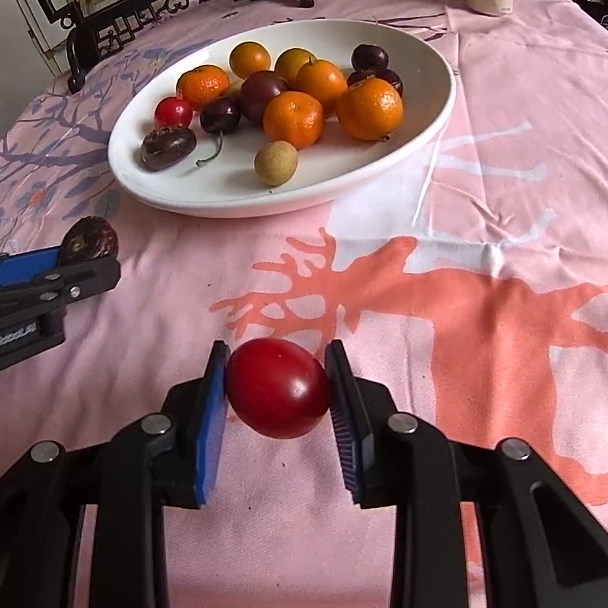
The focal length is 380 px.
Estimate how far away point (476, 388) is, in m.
0.134
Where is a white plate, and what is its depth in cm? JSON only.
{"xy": [225, 188], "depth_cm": 23.3}
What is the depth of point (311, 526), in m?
0.119
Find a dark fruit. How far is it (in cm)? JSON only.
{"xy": [277, 386], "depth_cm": 10.1}
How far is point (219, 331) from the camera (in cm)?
18.2
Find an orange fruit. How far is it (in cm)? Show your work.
Location: (294, 115)
Endpoints: (265, 108), (323, 129)
Apparent size = √((323 − 265)² + (129 − 108)²) = 62 px
Actual size ≈ 3.8 cm
Depth = focal length × actual size ÷ apparent size = 380 × 3.8 ÷ 62 = 23.3 cm
